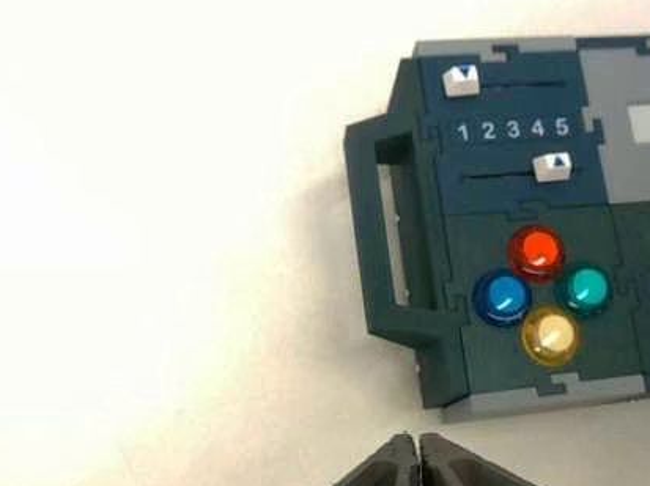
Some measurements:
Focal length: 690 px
Query: gripper aperture needed for the blue button at [501, 296]?
Result: About 0.030 m.
